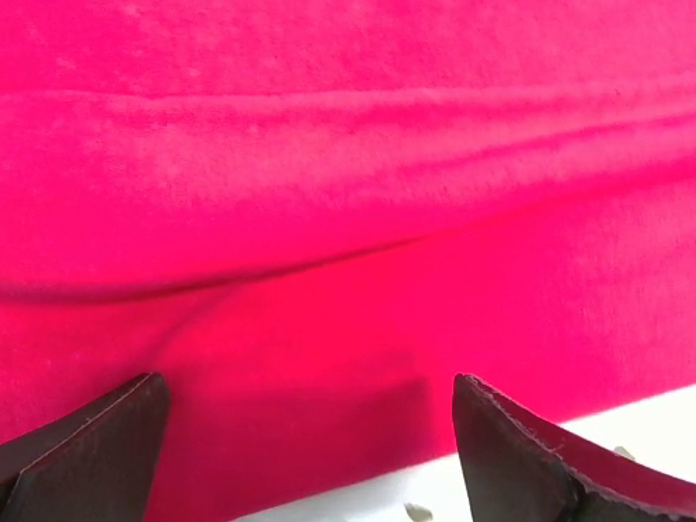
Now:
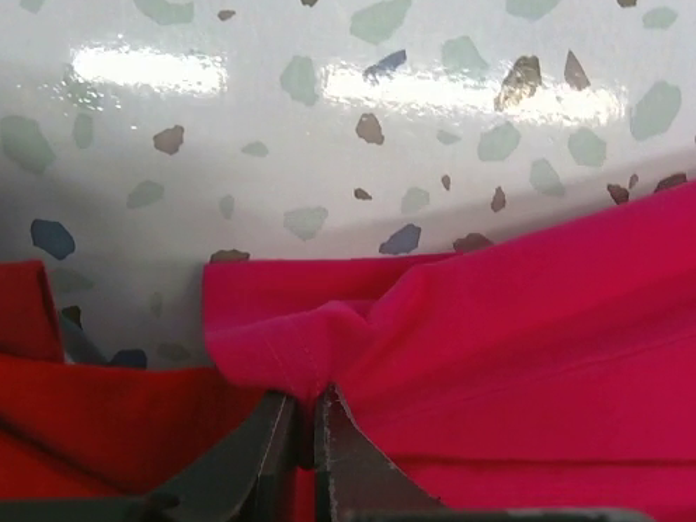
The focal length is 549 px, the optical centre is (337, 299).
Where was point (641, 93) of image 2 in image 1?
out of view
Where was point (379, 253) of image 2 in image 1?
out of view
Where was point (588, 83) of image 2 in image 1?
out of view
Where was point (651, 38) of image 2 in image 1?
out of view
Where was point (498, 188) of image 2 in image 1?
out of view
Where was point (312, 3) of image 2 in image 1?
out of view
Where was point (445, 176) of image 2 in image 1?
out of view
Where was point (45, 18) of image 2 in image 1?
out of view
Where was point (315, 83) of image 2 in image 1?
out of view
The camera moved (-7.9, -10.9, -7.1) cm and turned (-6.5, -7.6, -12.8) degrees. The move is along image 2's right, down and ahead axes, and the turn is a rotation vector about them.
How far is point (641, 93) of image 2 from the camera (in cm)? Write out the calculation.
Match in image 1: out of view, so can't triangulate
Estimated depth ~ 18.6 cm
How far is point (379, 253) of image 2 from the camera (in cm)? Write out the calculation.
Match in image 1: out of view, so can't triangulate
Estimated depth ~ 19.4 cm
